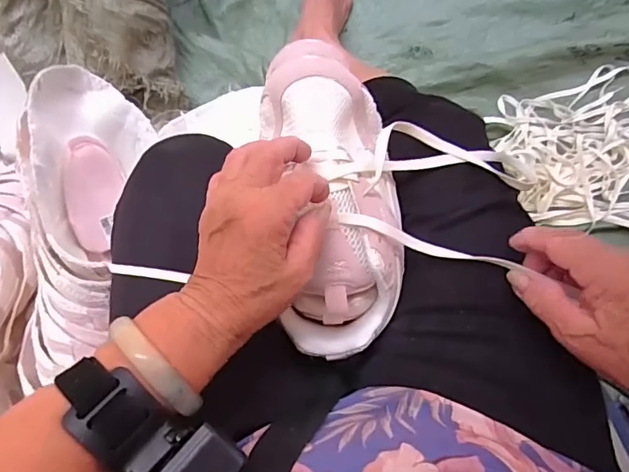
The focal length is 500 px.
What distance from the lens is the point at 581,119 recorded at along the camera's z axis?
2.309ft

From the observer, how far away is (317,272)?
34.7 centimetres

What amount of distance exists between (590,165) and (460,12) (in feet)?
0.95

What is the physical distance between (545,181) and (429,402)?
459 mm

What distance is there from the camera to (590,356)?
293mm

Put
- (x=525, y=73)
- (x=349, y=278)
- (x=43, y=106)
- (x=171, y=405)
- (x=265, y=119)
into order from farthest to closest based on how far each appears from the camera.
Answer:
(x=525, y=73)
(x=43, y=106)
(x=265, y=119)
(x=349, y=278)
(x=171, y=405)

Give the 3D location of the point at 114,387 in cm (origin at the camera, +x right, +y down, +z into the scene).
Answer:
(-9.7, 7.3, 24.0)

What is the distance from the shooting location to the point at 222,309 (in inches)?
10.64

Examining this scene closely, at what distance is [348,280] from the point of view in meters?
0.35

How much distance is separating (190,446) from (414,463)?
0.390ft

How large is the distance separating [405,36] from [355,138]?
44.3cm

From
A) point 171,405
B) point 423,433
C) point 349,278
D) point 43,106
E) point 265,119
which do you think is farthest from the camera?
point 43,106

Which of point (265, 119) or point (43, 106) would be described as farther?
point (43, 106)

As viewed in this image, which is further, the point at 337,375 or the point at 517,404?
the point at 337,375

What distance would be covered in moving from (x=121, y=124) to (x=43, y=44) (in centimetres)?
30.2

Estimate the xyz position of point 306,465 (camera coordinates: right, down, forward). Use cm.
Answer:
(-0.5, 12.8, 27.9)

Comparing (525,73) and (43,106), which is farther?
(525,73)

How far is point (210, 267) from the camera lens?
0.933 ft

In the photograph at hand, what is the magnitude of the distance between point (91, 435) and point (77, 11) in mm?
547

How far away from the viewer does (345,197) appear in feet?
1.15

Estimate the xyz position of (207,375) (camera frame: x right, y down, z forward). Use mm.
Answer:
(-58, 76, 272)

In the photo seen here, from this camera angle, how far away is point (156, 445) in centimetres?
25.4

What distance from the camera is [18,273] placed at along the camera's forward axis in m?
0.56
